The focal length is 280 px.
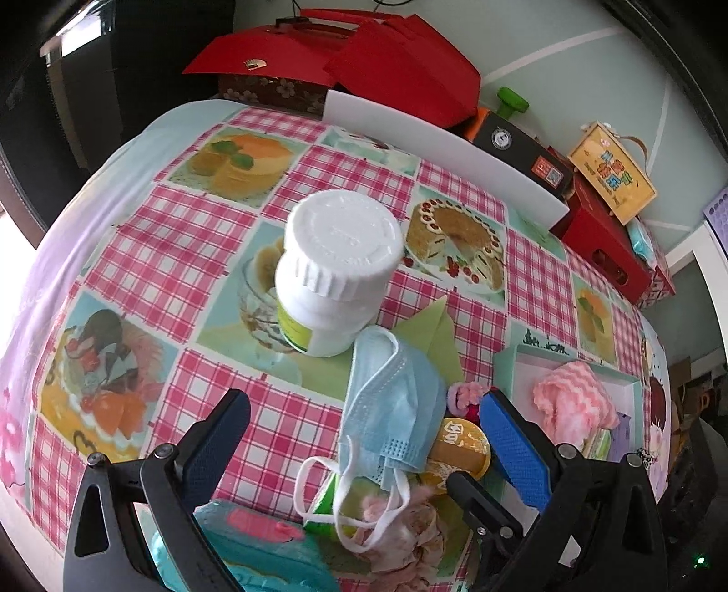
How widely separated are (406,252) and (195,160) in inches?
9.42

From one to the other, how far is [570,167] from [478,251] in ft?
1.476

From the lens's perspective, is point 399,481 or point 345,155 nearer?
point 399,481

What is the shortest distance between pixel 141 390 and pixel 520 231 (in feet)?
1.349

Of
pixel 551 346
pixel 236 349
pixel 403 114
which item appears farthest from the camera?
pixel 403 114

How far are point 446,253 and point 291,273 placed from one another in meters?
0.180

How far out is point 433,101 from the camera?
0.279 metres

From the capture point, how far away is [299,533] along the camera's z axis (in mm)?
113

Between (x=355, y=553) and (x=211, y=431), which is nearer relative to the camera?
(x=211, y=431)

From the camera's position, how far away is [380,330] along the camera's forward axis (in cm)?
14.8

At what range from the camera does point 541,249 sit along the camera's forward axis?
0.300 metres

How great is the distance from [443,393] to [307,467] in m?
0.099

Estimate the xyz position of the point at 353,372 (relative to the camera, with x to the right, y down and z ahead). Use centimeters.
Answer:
(-0.5, 3.1, 14.5)

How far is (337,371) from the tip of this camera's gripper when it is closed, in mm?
57

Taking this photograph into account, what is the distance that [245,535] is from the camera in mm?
85

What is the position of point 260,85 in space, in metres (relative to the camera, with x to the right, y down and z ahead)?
(-0.201, -0.445, 0.384)

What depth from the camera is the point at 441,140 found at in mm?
316

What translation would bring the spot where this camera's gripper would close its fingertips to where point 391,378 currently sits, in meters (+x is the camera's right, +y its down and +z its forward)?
(0.015, 0.000, 0.015)

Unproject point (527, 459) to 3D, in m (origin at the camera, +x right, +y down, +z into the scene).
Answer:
(0.051, 0.046, 0.067)

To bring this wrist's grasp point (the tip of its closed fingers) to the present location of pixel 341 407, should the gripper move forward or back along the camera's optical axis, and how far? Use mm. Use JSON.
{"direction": "forward", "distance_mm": 45}

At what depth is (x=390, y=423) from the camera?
144mm

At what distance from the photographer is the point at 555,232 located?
406 mm

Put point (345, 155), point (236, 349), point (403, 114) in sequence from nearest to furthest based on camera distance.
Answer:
point (236, 349)
point (345, 155)
point (403, 114)

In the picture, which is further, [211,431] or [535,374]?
[535,374]

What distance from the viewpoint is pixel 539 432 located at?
0.073 metres

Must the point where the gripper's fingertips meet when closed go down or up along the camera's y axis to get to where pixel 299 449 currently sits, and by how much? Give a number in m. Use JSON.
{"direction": "down", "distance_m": 0.051}

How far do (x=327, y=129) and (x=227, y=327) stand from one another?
0.260 metres
